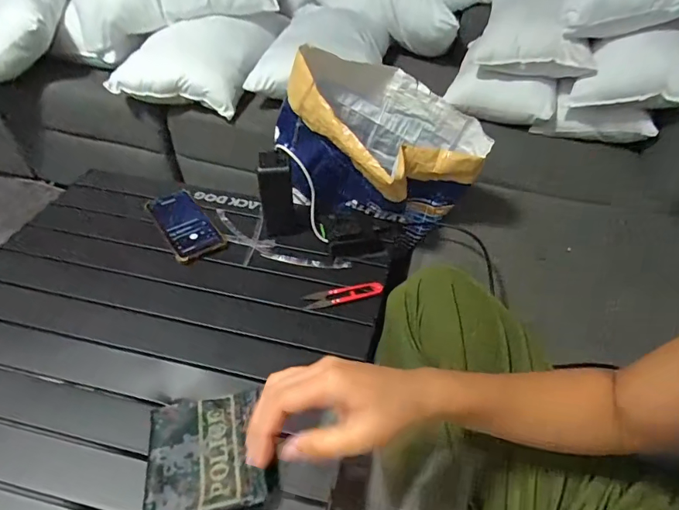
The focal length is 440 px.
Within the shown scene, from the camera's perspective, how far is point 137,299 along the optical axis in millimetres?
639

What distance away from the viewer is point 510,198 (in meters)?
0.924

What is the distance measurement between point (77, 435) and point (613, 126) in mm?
1163

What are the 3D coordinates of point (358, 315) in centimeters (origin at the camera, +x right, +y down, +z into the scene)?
(2.7, 8.6, 62.7)

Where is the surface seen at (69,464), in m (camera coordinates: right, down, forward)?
(-0.287, 0.224, 0.478)

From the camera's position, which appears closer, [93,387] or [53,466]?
[53,466]

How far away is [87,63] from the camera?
4.008 ft

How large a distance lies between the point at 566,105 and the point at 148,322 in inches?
38.05

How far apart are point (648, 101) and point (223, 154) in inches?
39.49

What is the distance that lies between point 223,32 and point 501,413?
45.24 inches

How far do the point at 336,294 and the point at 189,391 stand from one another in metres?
0.235

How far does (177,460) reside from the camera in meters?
0.463

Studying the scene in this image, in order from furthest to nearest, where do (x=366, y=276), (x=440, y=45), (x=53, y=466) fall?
(x=440, y=45) > (x=366, y=276) > (x=53, y=466)

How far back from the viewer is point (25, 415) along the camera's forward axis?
514 mm

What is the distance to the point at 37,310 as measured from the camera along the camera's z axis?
0.620m

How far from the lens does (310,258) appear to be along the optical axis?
0.701 m

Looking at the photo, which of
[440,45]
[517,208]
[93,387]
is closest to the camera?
[93,387]

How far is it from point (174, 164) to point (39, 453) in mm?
902

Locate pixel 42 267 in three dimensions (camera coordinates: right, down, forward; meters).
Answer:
(-0.442, 0.020, 0.677)

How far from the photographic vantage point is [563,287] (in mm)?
765

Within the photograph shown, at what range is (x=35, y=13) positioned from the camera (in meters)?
1.057

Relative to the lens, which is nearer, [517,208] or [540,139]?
[517,208]

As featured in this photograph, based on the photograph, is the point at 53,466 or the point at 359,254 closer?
the point at 53,466
